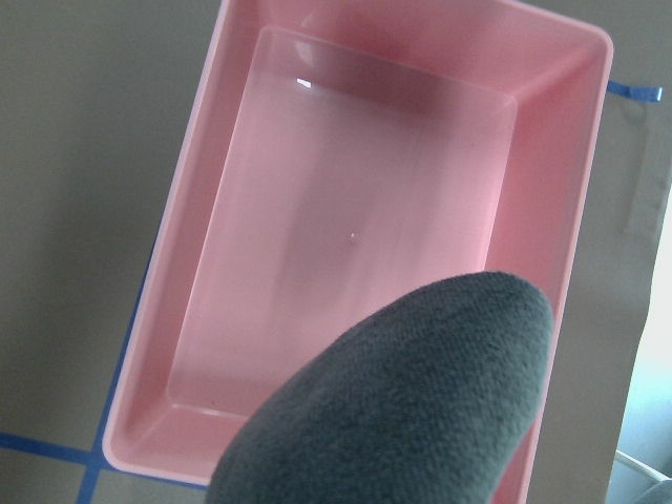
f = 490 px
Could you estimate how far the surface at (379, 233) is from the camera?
39.1 centimeters
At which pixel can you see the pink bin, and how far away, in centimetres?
(194, 240), 34.2 centimeters
